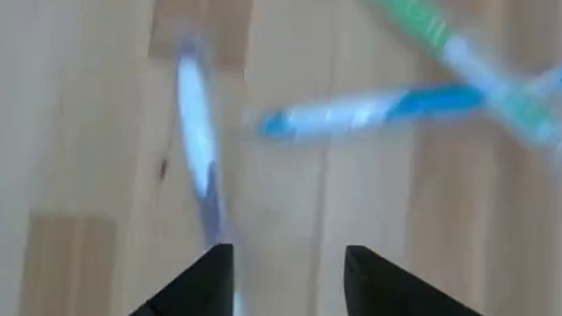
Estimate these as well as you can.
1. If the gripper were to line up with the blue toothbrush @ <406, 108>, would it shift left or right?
right
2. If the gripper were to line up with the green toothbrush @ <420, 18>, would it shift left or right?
right
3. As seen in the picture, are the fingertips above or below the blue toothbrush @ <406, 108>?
below
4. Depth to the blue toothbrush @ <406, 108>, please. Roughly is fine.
235 mm
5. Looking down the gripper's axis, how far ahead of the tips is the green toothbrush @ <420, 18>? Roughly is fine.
162 mm
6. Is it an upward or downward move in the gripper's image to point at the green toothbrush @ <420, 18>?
up
